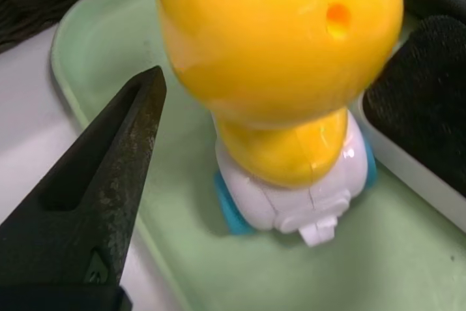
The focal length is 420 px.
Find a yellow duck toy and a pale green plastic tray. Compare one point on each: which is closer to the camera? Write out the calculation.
Yellow duck toy: at (280, 0), depth ≈ 6.8 cm
Pale green plastic tray: at (402, 267), depth ≈ 15.4 cm
Comparison: 6.8 < 15.4
Answer: yellow duck toy
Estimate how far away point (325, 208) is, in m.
0.138
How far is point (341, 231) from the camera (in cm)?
16.0
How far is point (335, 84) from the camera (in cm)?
7.6
